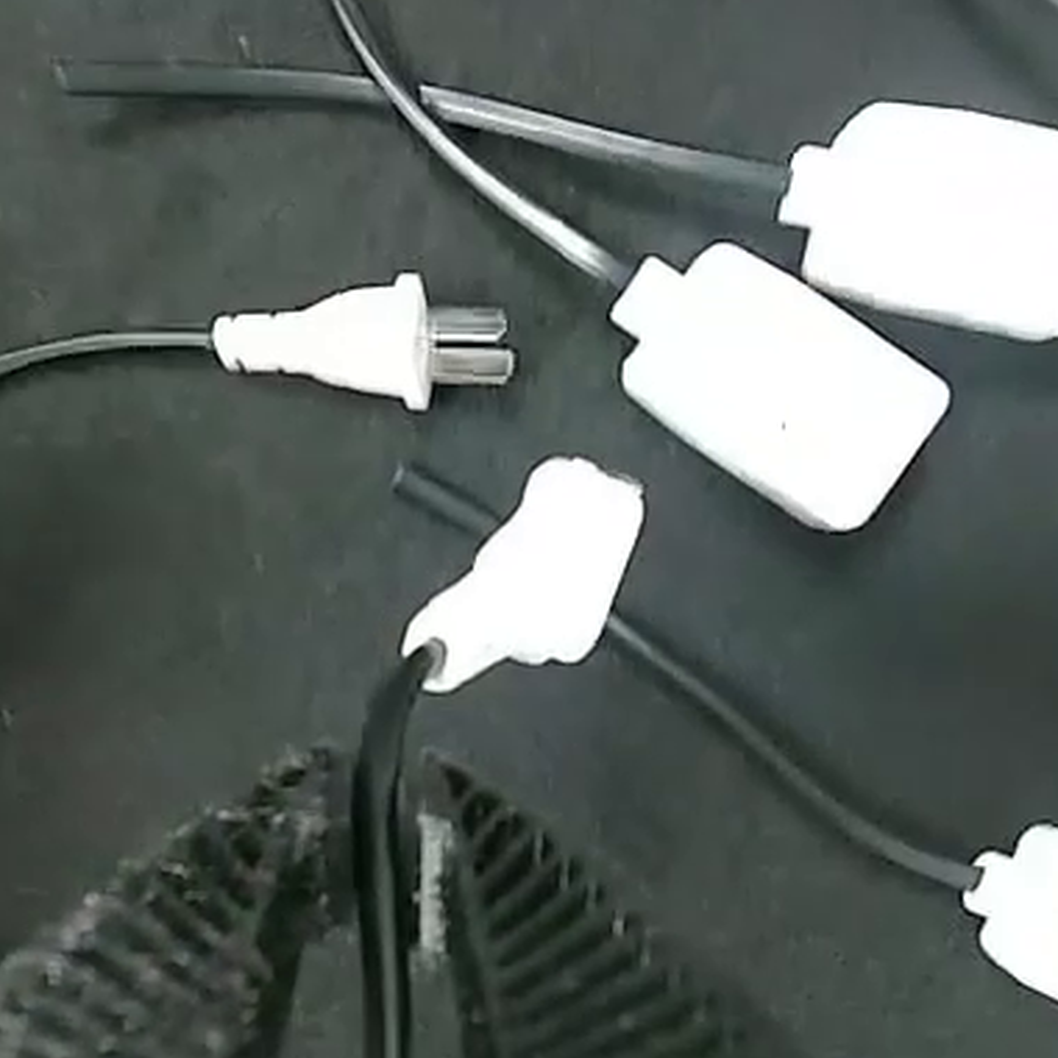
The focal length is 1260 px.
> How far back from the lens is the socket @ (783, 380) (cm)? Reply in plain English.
21.9 centimetres from the camera.
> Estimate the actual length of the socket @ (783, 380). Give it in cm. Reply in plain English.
Around 5.6 centimetres long.
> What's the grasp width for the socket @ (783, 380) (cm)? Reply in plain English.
It's about 3.3 centimetres across.
